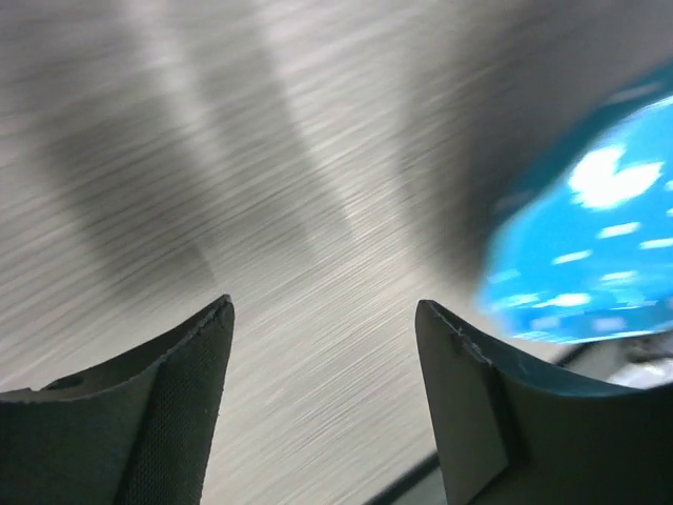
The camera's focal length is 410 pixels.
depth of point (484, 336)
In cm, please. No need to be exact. 10 cm.
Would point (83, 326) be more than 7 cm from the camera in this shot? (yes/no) Yes.
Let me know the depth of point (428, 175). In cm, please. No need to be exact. 19 cm.
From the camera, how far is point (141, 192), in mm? 134 mm.
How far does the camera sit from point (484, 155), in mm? 200 mm.
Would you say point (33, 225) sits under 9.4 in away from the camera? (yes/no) Yes.
